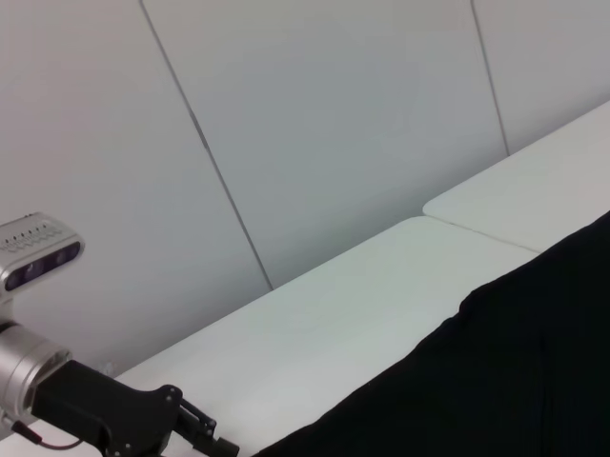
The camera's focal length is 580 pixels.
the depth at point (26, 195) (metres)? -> 0.635
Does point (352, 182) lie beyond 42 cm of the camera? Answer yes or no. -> yes
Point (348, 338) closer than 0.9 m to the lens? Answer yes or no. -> yes
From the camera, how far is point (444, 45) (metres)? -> 0.755
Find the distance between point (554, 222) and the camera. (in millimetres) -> 593
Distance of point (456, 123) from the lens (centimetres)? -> 79.5
